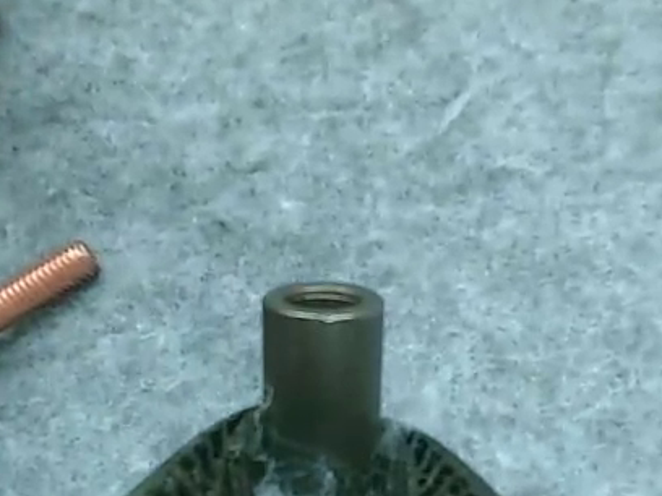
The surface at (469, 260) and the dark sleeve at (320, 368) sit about 2 inches from each other.
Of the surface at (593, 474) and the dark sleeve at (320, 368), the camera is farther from the surface at (593, 474).
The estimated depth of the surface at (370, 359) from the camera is 4 inches.
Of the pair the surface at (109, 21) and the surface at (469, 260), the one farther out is the surface at (109, 21).
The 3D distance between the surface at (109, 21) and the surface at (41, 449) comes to 4 inches.
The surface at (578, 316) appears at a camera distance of 6 inches.
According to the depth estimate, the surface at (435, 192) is 6 inches from the camera.
